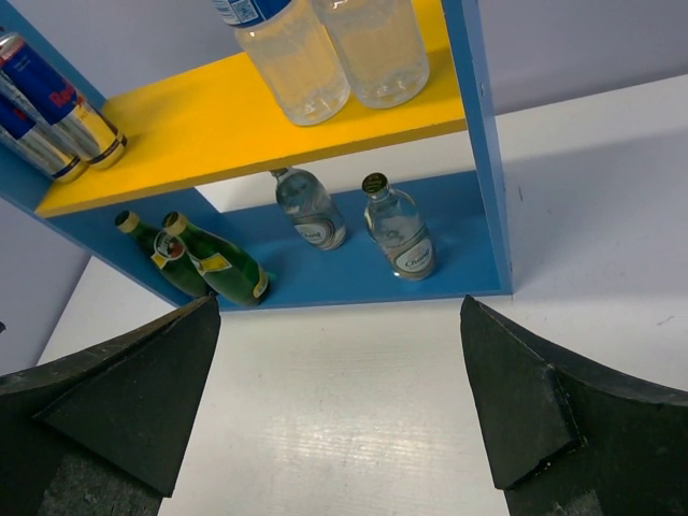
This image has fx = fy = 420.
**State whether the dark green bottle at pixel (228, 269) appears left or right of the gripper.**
Easy: left.

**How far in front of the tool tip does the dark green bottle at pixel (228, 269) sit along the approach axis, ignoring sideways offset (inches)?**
Something like 10.2 inches.

